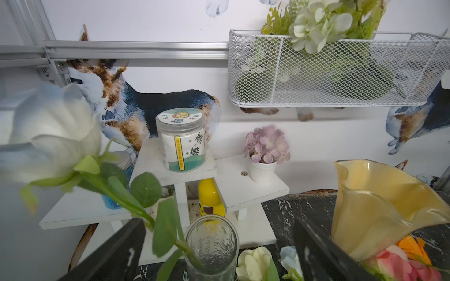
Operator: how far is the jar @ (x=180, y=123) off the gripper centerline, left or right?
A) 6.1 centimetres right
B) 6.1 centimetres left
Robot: B)
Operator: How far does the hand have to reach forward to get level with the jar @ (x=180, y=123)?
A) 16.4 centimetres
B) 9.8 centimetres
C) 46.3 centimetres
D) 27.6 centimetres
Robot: A)
